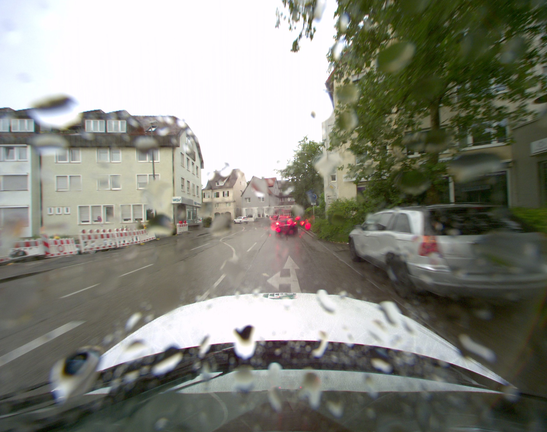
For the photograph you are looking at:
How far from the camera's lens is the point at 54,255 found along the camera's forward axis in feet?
35.3

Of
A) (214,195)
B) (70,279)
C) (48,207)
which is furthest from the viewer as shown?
(214,195)

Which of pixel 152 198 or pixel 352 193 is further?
pixel 152 198

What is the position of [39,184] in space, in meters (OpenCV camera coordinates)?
(-22.83, -3.05, 20.50)

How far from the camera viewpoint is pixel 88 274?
11105mm

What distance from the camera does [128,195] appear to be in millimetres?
21095

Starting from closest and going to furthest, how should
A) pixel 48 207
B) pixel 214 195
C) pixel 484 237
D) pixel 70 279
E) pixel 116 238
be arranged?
1. pixel 484 237
2. pixel 70 279
3. pixel 116 238
4. pixel 48 207
5. pixel 214 195

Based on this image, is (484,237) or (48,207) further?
(48,207)

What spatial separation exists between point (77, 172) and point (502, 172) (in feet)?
108

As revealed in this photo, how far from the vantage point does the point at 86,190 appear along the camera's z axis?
20835mm

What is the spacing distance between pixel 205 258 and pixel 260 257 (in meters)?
2.13

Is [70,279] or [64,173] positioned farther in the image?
[64,173]

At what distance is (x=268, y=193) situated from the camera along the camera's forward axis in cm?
5139

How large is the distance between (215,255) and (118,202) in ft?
60.1

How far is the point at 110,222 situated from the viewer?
21.1 m

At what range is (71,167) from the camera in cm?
2075

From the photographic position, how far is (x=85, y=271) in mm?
10941

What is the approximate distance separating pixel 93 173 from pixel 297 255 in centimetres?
2365

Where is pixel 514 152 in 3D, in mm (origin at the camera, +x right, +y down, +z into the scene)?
(11985, -3140, 10066)

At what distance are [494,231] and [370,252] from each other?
2430 millimetres

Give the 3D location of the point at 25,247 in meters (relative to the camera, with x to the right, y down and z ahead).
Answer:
(-11.39, 1.43, 9.68)

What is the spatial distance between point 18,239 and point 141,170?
43.2 feet

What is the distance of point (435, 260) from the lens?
3119 mm
